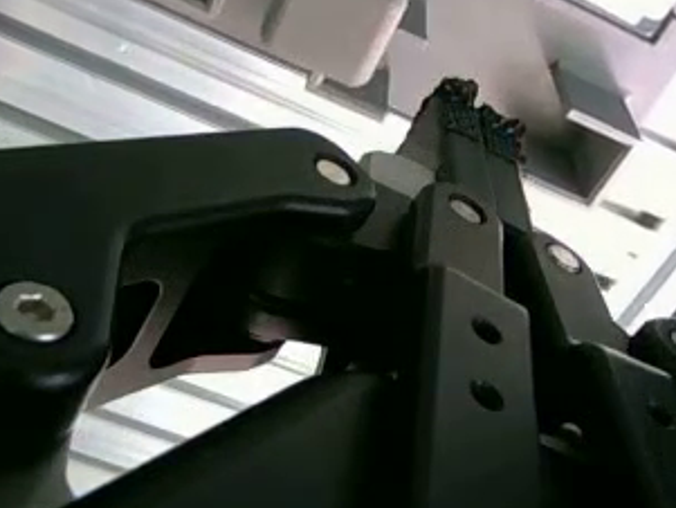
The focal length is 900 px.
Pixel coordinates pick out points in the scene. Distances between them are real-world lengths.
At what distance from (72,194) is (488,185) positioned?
0.233ft

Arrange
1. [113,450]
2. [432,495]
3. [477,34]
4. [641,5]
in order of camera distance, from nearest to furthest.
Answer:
[432,495], [641,5], [477,34], [113,450]

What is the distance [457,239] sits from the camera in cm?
11.1

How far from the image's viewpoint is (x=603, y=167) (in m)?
0.349

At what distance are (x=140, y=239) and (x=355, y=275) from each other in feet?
0.100

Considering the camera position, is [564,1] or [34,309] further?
[564,1]

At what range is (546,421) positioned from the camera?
0.104 m

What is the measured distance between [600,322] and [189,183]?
0.056 metres

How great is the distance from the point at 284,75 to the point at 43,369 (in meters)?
0.318

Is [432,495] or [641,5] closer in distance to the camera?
[432,495]

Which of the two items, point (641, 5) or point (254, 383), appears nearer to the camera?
point (641, 5)

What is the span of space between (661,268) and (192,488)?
39.4 centimetres

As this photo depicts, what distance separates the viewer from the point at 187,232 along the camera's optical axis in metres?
0.095

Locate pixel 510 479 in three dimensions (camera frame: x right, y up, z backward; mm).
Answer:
(15, -19, -75)

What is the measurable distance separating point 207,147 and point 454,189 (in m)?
0.036

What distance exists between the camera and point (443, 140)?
0.150 meters

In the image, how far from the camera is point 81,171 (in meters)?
0.094

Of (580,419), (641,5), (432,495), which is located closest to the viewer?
(432,495)

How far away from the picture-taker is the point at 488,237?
116mm

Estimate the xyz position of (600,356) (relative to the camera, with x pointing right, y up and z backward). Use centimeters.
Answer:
(2.9, -1.1, -9.9)

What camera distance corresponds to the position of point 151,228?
92 mm

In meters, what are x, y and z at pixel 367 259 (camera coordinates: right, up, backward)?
(0.004, -0.001, -0.111)

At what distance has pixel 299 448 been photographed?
78 millimetres
